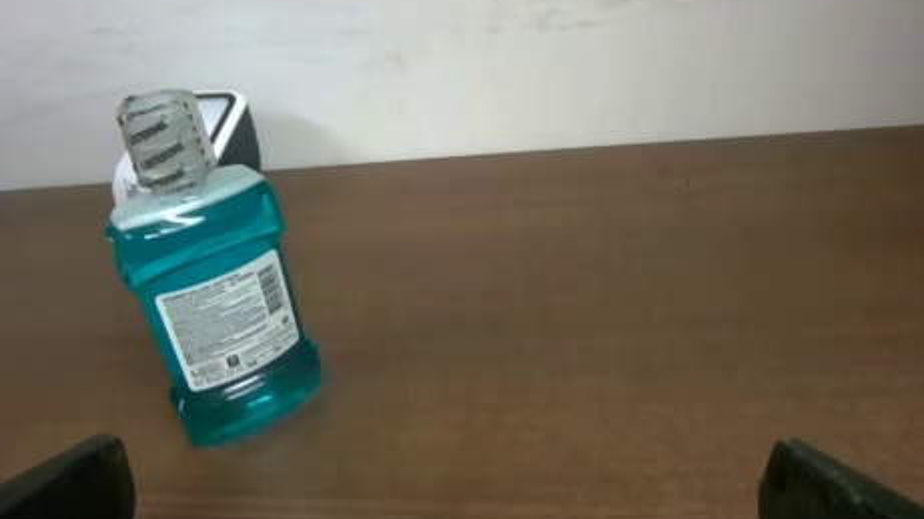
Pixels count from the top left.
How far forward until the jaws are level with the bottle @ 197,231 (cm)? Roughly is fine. around 18 centimetres
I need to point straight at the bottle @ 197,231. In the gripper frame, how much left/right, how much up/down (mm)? 107 millimetres left, 44 millimetres down
